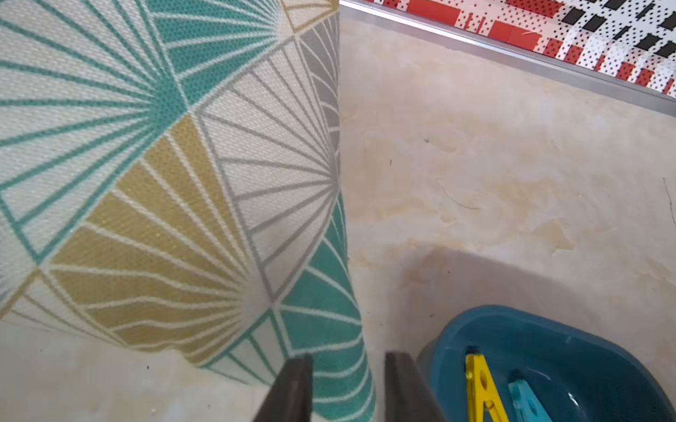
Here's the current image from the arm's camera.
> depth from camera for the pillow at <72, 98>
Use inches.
About 5 in.
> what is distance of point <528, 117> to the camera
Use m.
About 0.40 m.
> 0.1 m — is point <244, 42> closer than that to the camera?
No.
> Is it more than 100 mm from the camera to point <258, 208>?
Yes.
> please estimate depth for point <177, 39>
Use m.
About 0.14 m.
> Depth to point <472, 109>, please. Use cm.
About 39 cm.
